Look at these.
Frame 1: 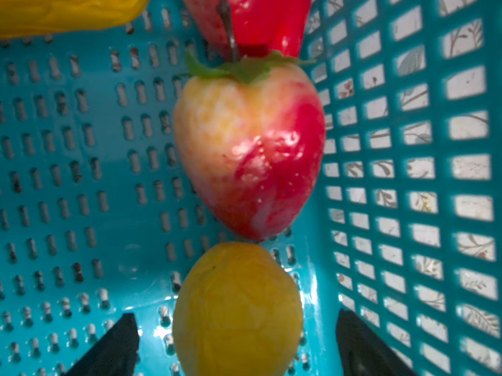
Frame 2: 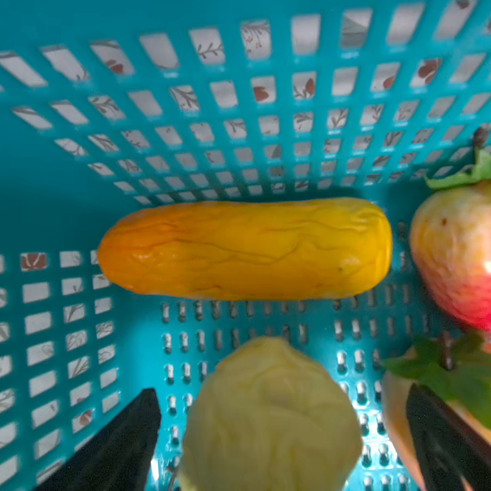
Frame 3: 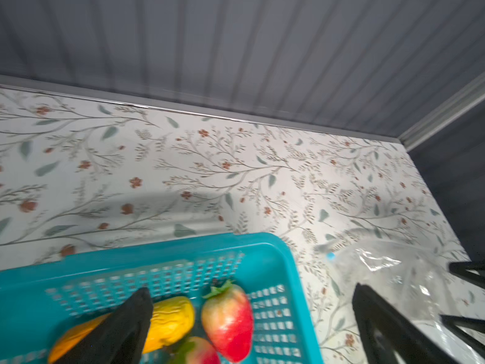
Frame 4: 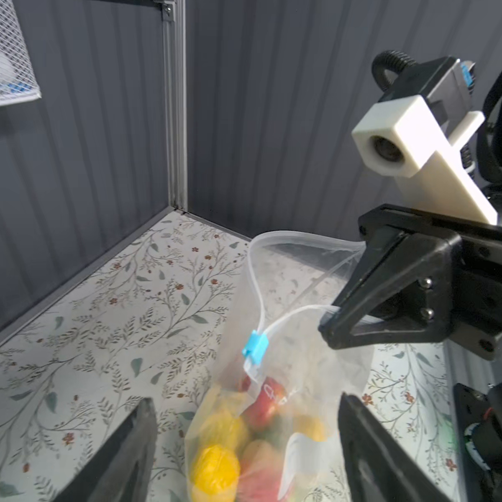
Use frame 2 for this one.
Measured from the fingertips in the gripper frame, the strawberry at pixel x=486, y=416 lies 3 in right, 0 in down and 0 in back.
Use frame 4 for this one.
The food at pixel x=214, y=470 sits 10 in from the gripper's fingertips.
